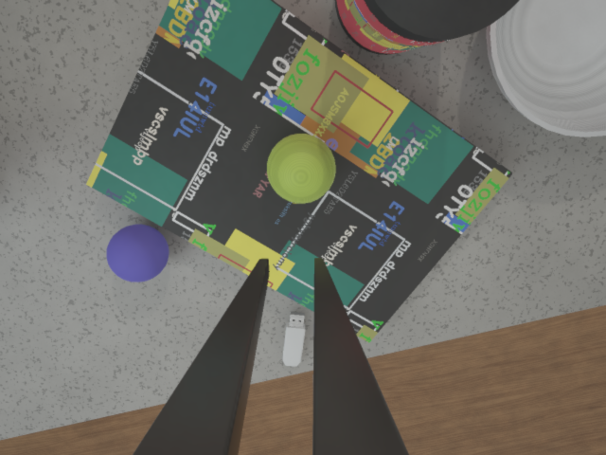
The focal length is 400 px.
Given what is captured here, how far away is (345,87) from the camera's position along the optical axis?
24.9cm

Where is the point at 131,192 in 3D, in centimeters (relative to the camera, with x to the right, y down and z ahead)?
(-12.0, -2.4, 27.5)

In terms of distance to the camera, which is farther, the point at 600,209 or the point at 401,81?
the point at 600,209

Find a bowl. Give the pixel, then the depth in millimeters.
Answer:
(553, 63), 261 millimeters

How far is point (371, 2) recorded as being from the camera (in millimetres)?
154

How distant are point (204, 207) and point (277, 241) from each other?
0.189ft

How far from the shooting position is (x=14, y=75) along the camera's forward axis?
0.270 metres

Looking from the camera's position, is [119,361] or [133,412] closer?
[119,361]

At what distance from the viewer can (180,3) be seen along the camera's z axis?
9.19 inches

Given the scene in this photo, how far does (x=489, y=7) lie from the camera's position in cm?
14.0

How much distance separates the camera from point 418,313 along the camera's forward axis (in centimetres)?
33.5

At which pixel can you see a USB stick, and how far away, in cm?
[294,339], 33.5 cm

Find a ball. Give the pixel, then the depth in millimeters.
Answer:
[301, 168], 225 millimeters

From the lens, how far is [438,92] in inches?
10.70

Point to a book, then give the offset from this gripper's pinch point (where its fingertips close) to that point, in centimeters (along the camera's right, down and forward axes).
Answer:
(229,128), offset (-4.4, -7.9, 11.3)

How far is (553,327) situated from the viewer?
3.971 feet

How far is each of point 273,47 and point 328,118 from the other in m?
0.054

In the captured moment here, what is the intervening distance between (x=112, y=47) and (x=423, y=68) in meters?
0.209

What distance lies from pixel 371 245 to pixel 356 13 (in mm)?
153

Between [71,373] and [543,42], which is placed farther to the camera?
[71,373]

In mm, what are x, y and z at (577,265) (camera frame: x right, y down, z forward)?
(221, 31, 318)
